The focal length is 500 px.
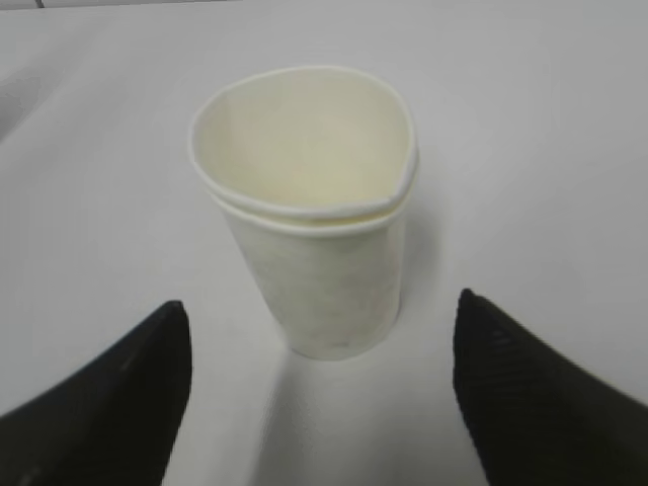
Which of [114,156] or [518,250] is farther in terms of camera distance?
[114,156]

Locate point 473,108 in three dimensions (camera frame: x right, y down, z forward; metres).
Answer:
(0.088, -0.069, 0.297)

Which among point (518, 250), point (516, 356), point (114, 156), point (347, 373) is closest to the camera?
point (516, 356)

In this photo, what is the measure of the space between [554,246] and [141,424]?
0.186 meters

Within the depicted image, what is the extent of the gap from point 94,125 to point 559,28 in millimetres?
328

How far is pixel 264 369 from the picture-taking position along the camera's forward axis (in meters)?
0.193

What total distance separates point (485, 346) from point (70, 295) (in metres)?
0.202

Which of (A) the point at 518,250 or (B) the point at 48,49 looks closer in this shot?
(A) the point at 518,250

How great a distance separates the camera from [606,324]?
18.7cm

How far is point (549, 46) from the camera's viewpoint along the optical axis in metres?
0.335

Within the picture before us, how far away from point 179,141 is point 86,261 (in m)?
0.101

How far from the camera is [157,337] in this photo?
99 mm

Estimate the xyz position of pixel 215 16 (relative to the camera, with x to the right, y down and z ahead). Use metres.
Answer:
(-0.100, -0.186, 0.448)

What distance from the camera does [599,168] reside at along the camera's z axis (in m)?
0.247

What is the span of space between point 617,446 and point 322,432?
0.124 metres

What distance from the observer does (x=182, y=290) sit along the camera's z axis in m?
0.227

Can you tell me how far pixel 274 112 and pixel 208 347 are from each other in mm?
99

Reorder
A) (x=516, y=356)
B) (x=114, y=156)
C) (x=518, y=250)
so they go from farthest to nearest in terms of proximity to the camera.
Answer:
(x=114, y=156), (x=518, y=250), (x=516, y=356)

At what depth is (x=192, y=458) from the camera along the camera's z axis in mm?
173

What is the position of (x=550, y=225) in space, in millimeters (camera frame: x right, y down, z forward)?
(101, 0, 225)

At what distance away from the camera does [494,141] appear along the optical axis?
0.896 feet

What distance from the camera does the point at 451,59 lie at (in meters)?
0.341

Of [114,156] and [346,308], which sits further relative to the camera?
[114,156]
